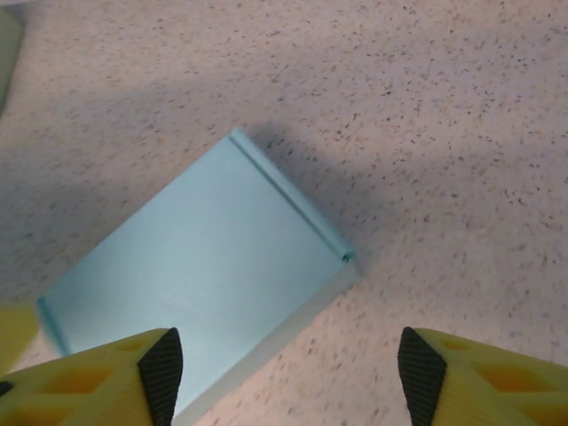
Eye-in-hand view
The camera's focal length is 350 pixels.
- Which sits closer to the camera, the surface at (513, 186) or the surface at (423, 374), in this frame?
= surface at (423, 374)
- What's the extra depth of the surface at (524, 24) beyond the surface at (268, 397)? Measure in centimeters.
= 3.4
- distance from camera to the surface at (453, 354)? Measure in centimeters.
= 7.2
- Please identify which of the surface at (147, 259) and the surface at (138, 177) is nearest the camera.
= surface at (147, 259)
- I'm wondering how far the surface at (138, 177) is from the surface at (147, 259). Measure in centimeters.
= 9.1
